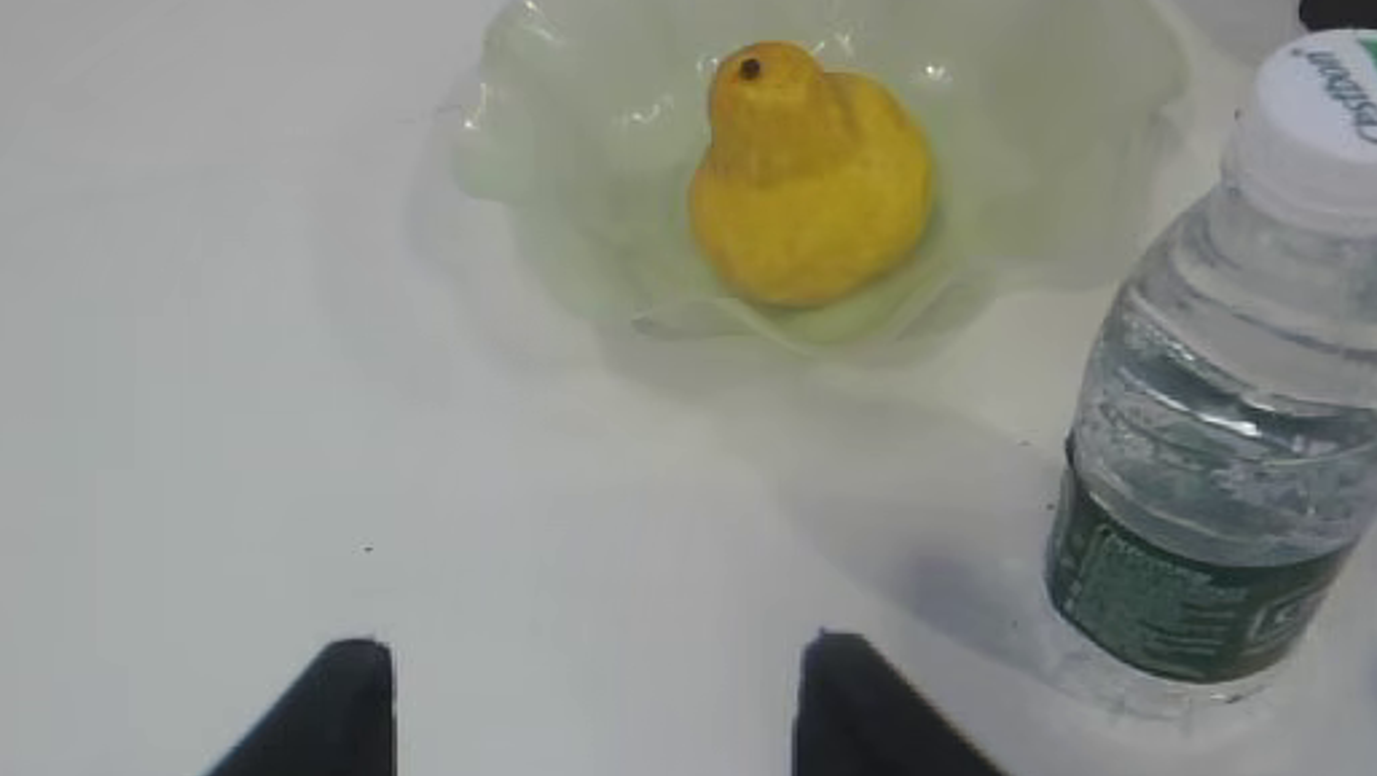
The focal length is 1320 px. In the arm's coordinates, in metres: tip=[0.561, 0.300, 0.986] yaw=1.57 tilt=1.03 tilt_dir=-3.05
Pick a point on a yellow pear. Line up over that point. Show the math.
Yellow pear: pixel (809, 186)
Going straight down, the gripper lands: below the image
Error right in the image ≈ 0.043 m
Error up in the image ≈ 0.231 m
Image right, in the arm's axes = (cos(yaw), sin(yaw)) = (cos(1.57), sin(1.57)) = (0.001, 1.000)
Image up, in the arm's axes = (-sin(yaw), cos(yaw)) = (-1.000, 0.001)
Move = error right × image right + error up × image up = 0.043 × (0.001, 1.000) + 0.231 × (-1.000, 0.001) = (-0.231, 0.043) m
New position = tip + move = (0.561, 0.300) + (-0.231, 0.043) = (0.330, 0.343) m
Length of the move = √((-0.231)² + 0.043²) = 0.235 m
Lined up already (within 0.02 m)? 0.235 ≥ 0.02, so no
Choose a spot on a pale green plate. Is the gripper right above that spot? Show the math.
Pale green plate: pixel (570, 22)
Going straight down, the gripper lands: below the image
Error right in the image ≈ -0.030 m
Error up in the image ≈ 0.336 m
Image right, in the arm's axes = (cos(yaw), sin(yaw)) = (cos(1.57), sin(1.57)) = (0.001, 1.000)
Image up, in the arm's axes = (-sin(yaw), cos(yaw)) = (-1.000, 0.001)
Move = error right × image right + error up × image up = -0.030 × (0.001, 1.000) + 0.336 × (-1.000, 0.001) = (-0.336, -0.030) m
New position = tip + move = (0.561, 0.300) + (-0.336, -0.030) = (0.225, 0.270) m
Length of the move = √((-0.336)² + (-0.030)²) = 0.337 m
Lined up (within 0.02 m)? 0.337 ≥ 0.02, so no
